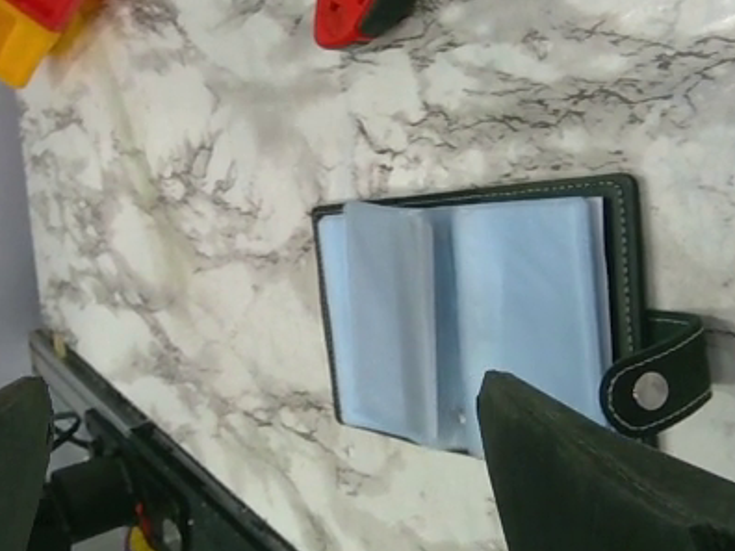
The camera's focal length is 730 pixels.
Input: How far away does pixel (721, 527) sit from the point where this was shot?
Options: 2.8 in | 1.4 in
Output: 2.8 in
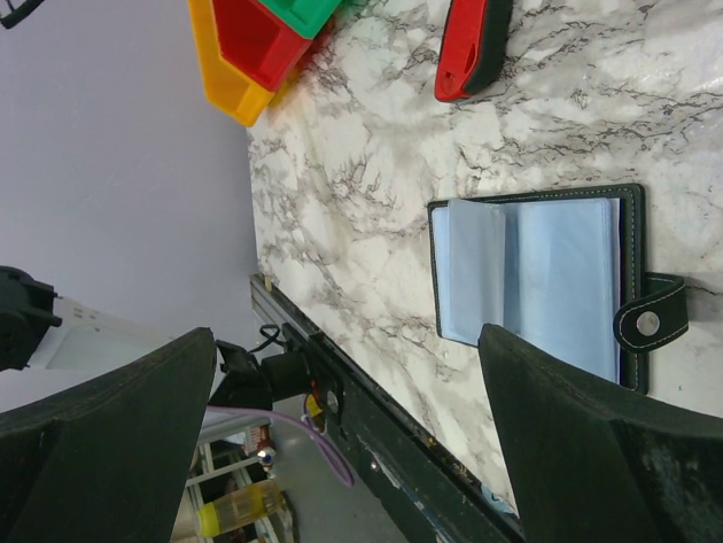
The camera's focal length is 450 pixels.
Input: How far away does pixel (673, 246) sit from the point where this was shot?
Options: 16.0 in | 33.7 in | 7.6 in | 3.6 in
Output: 7.6 in
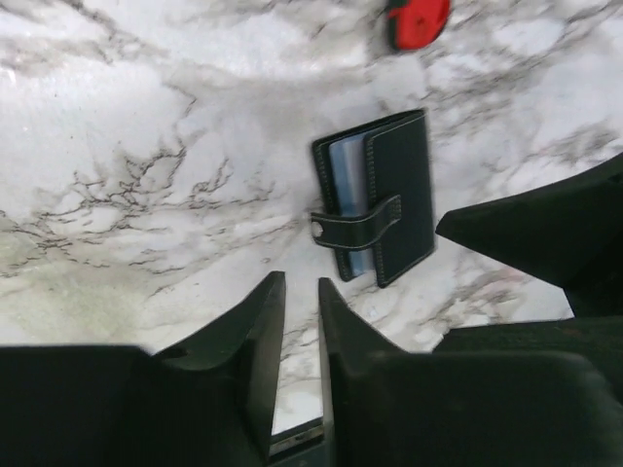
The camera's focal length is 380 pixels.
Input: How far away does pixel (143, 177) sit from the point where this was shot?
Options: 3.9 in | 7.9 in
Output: 7.9 in
